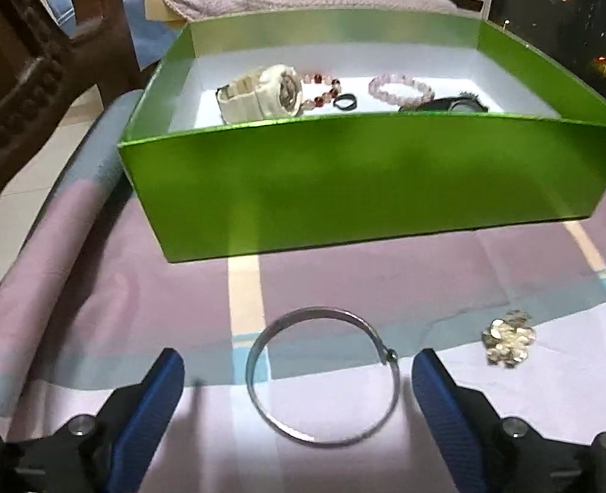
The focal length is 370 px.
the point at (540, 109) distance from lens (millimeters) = 229
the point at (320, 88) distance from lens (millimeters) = 294
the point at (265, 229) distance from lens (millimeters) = 168
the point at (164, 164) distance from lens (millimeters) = 134
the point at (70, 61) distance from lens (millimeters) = 176
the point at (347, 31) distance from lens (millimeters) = 281
